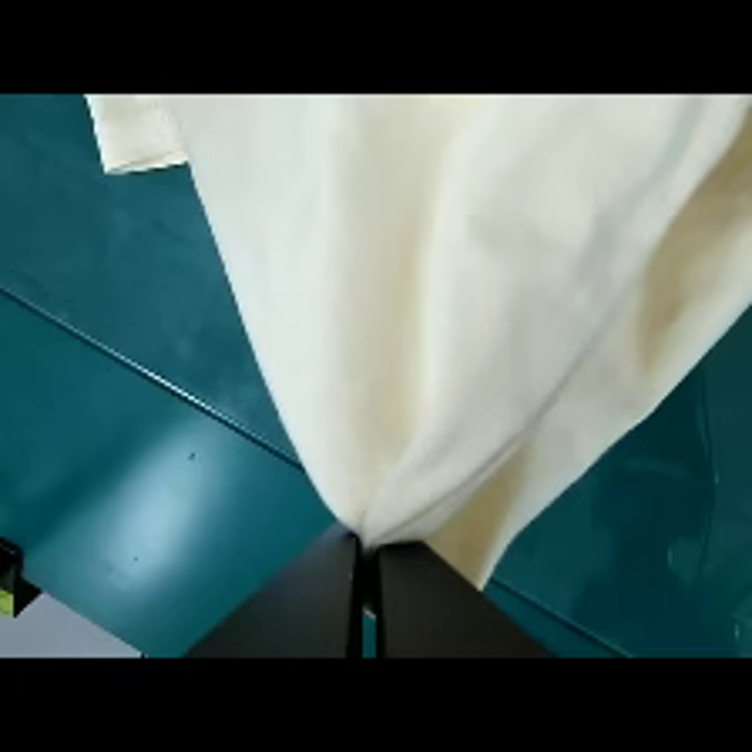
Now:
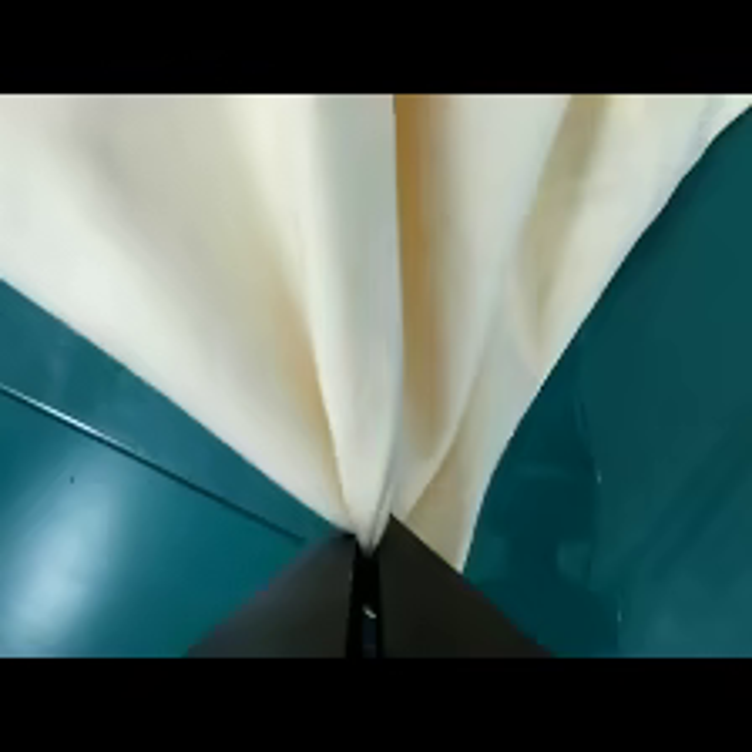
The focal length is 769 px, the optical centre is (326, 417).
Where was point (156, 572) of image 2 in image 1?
[259, 548]
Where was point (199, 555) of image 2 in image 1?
[303, 536]
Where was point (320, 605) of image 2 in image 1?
on the gripper
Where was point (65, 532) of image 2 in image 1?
[173, 500]
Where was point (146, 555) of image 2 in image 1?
[250, 530]
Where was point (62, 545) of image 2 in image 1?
[169, 513]
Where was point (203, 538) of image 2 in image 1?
[308, 519]
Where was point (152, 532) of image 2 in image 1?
[258, 508]
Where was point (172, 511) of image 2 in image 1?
[280, 490]
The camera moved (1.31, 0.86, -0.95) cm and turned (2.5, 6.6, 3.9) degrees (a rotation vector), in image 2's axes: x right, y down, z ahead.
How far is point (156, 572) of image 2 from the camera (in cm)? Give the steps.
Match in image 1: (259, 548)
Lens distortion: small
Corrected for the turn = (259, 548) rotated by (-2.5, -6.6, -3.9) degrees = (178, 593)
Shift in x = 178 - 156 = 22 px
Pixels from centre = 178 - 326 = -148 px
Depth = (focal length · move right - pixels from centre · move ahead) / shift = (769 · 1.31 - (-148) · (-0.95)) / 22 = (1007.39 - 140.6) / 22 = 866.79 / 22 = 39.4 cm
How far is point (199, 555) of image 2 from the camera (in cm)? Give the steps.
Match in image 1: (303, 536)
Lens distortion: small
Corrected for the turn = (303, 536) rotated by (-2.5, -6.6, -3.9) degrees = (223, 576)
Shift in x = 223 - 199 = 24 px
Pixels from centre = 223 - 326 = -103 px
Depth = (focal length · move right - pixels from centre · move ahead) / shift = (769 · 1.31 - (-103) · (-0.95)) / 24 = (1007.39 - 97.85) / 24 = 909.54 / 24 = 37.9 cm
